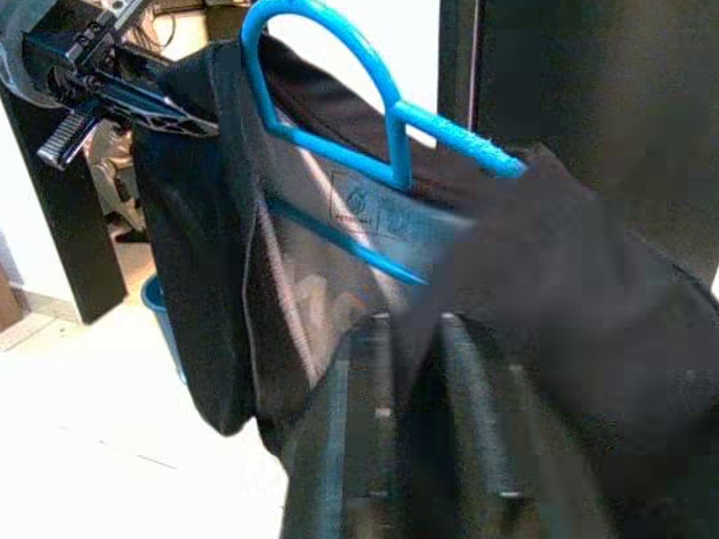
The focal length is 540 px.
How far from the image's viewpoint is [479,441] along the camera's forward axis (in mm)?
71

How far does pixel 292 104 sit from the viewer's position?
196 millimetres

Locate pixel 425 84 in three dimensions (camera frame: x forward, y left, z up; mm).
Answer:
(926, -113, 325)

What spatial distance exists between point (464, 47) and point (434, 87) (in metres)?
0.086

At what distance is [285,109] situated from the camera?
200 millimetres

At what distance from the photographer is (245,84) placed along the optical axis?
198 millimetres

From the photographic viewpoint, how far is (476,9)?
3.024 feet

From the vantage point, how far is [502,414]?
0.240 ft

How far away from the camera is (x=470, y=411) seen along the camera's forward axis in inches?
2.95

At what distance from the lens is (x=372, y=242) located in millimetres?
178

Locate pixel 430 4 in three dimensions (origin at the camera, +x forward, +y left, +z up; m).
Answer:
(0.888, -0.119, 0.448)

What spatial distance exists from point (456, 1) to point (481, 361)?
0.943 metres

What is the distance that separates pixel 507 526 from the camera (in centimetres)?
6.6

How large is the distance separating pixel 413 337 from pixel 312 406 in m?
0.028

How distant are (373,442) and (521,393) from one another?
2.4 cm

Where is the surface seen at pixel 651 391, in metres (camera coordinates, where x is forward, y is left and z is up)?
(0.118, -0.064, -0.027)
